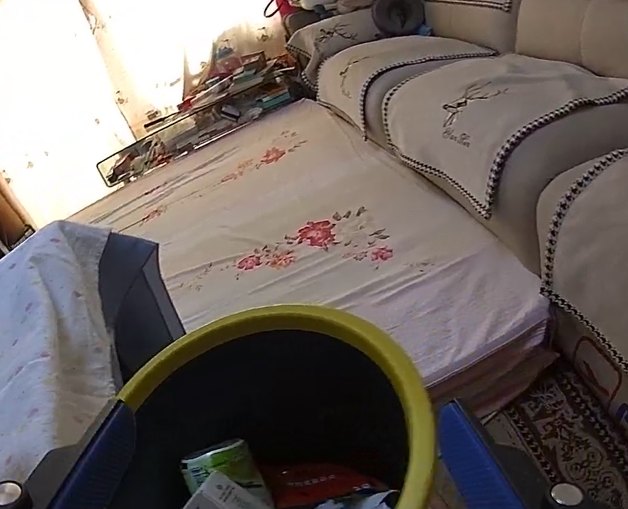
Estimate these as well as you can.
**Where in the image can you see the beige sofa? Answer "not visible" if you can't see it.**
(609, 195)

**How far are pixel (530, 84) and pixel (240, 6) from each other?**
Close to 214.6 cm.

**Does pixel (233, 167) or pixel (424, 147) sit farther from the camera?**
I think pixel (233, 167).

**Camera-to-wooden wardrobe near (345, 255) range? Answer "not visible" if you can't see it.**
not visible

